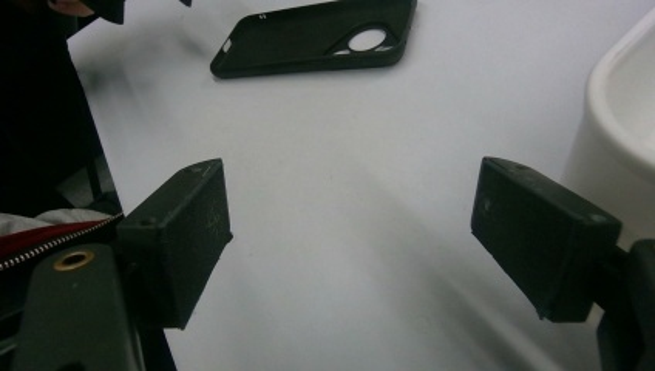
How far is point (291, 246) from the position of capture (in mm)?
175

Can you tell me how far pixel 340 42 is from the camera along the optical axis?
0.855 feet

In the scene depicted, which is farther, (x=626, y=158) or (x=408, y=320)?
(x=408, y=320)

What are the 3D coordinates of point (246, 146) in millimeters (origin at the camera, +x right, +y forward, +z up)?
(-55, 230, 27)

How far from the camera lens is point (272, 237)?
7.18 inches

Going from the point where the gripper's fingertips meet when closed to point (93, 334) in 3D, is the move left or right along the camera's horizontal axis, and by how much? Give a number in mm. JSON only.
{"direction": "left", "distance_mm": 45}

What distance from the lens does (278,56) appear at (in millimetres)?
274

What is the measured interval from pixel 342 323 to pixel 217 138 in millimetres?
161

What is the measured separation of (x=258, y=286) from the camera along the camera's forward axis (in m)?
0.168

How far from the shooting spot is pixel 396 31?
0.246 meters

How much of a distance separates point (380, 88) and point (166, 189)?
0.555 ft

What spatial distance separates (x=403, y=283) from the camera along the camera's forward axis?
0.148 meters

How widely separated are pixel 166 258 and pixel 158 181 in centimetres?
19.0

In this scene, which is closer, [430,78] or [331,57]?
[430,78]

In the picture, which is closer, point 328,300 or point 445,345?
point 445,345

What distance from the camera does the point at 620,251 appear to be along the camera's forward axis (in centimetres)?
6.6

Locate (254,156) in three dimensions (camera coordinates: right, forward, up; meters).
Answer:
(-0.048, 0.222, 0.019)

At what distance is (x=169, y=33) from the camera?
0.377m

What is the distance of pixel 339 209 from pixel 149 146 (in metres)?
0.177

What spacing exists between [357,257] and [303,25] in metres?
0.219

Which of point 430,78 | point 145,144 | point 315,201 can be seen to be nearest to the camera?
point 315,201

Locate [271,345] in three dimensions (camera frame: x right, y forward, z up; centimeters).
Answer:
(-2.5, 15.0, -7.2)

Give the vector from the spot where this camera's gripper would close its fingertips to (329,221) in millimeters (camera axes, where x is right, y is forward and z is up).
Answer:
(-7, 64, -13)

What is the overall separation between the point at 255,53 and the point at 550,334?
0.276 metres

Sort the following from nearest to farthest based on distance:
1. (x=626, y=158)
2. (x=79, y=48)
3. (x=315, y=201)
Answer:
(x=626, y=158) < (x=315, y=201) < (x=79, y=48)

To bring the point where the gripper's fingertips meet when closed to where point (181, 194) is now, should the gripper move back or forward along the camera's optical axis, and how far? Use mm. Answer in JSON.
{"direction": "back", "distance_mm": 31}

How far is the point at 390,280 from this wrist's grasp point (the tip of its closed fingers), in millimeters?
56
